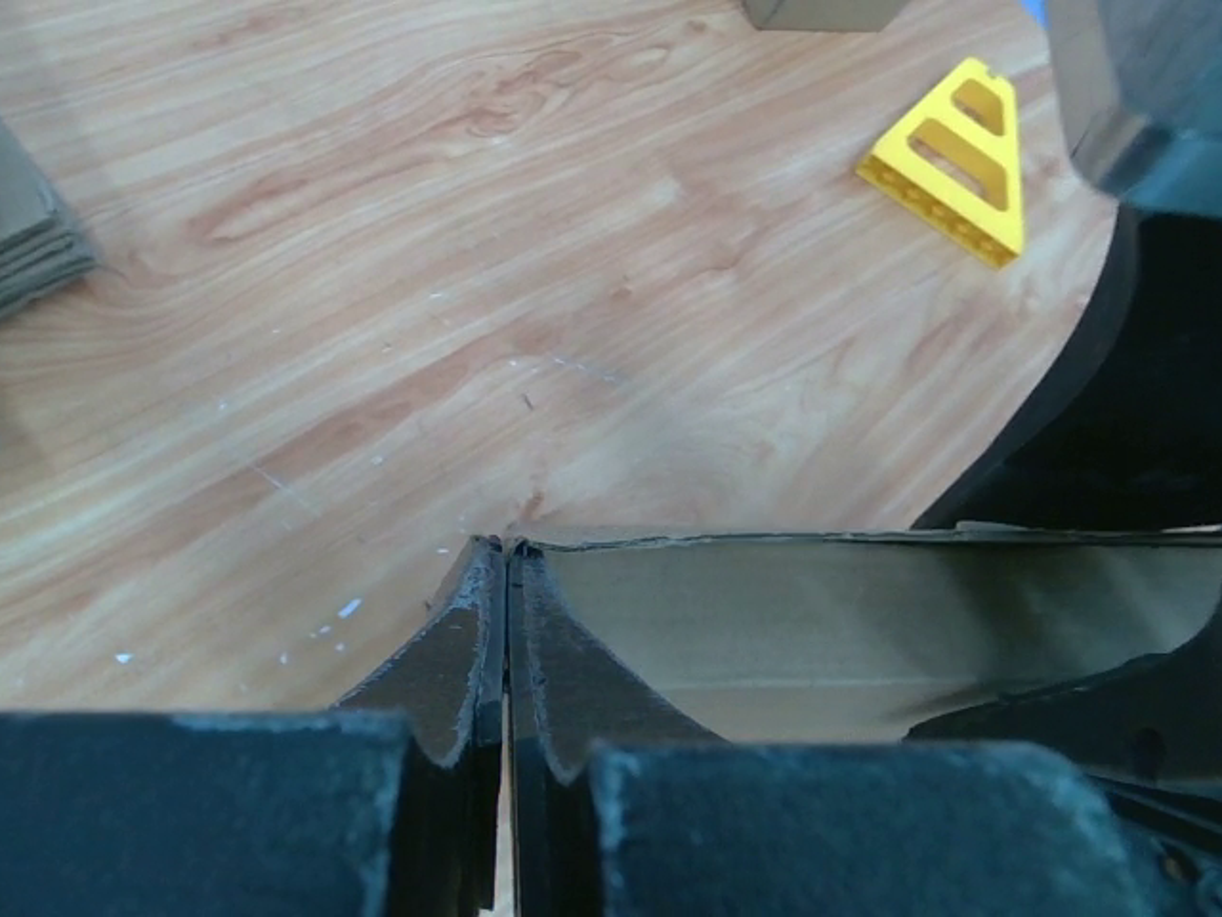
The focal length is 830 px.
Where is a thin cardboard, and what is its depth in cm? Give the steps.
Pixel: (814, 639)
Endpoints: (922, 533), (924, 717)
Size in pixels = sqrt((924 - 922)^2 + (717 - 533)^2) = 184 px
True size: about 3.9 cm
Depth = focal length * true size / size in pixels = 830 * 3.9 / 184 = 17.6 cm
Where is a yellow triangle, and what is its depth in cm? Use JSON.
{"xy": [944, 161], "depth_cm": 45.5}
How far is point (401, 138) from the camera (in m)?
0.351
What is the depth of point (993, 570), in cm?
17.4
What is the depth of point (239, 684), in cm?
25.9
